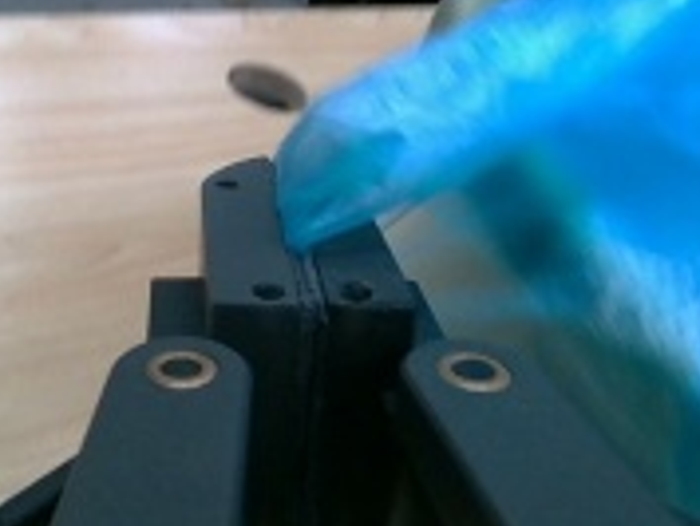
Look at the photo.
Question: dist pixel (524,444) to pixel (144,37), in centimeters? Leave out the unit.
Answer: 46.5

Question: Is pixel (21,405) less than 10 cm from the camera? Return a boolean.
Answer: false

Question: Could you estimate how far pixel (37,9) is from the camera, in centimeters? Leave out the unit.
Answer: 177.1

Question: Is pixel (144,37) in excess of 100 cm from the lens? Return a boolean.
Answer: false

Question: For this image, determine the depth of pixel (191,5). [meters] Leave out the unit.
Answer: 2.044

